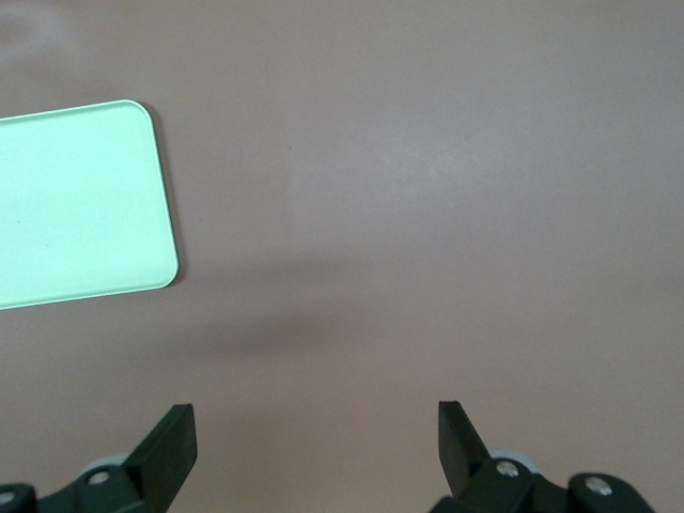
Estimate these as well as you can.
### How far from the tray at <80, 203> is the surface at <52, 347>? In inches, please. Leave out the unit.
9.0

### Depth reading at the tray at <80, 203>? In inches, please. Leave out the unit.
23.2

### From the camera, how far is the surface at <312, 141>? In inches, please. Leave out the unit.
22.6

### Is the surface at <52, 347> less than 20 inches from the camera?
no

### Report the depth value at the surface at <19, 121>. In inches, please. Leave out the unit.
22.7

### How much distance separates the camera from the surface at <220, 243>? In inches, please. Leave out the unit.
23.5

